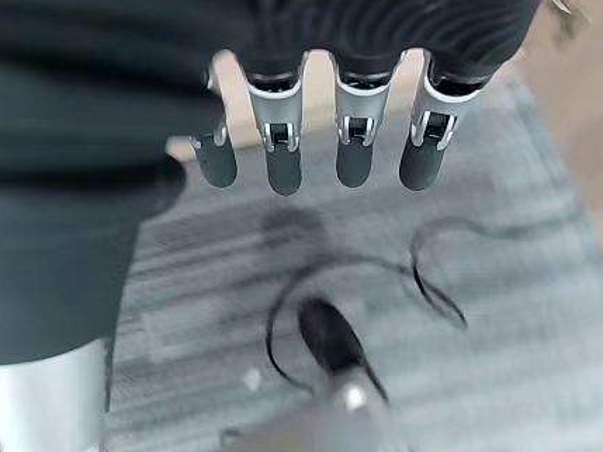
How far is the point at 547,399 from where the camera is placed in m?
0.624

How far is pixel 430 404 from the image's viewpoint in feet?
2.039

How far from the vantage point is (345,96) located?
15.3cm

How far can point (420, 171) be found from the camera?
187 mm

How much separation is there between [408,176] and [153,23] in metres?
0.150

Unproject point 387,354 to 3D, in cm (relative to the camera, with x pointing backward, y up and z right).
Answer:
(-63.4, -18.6, 12.3)

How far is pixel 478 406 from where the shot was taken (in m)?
0.622

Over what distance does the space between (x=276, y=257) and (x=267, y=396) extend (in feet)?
0.674

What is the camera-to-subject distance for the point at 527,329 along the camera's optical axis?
2.105 feet

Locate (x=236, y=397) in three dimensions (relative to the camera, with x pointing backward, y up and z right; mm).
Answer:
(-621, -252, -95)

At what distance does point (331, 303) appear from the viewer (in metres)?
0.647

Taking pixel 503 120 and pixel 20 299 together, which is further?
pixel 503 120

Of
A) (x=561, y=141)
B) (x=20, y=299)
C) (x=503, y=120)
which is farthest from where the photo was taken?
(x=503, y=120)

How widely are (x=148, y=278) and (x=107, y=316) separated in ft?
1.978

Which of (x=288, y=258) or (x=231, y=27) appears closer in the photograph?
(x=231, y=27)

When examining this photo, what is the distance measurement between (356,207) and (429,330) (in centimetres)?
20.8

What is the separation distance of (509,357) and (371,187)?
31.1 cm

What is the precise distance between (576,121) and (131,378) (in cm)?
68.1

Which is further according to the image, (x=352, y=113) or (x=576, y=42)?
(x=576, y=42)

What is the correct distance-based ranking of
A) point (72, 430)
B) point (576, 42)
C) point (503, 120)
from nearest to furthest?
point (72, 430) → point (576, 42) → point (503, 120)

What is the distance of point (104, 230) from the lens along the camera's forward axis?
6.2 cm

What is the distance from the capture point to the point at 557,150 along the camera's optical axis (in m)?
0.677

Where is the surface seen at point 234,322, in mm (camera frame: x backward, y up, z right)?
(-641, -143, -100)
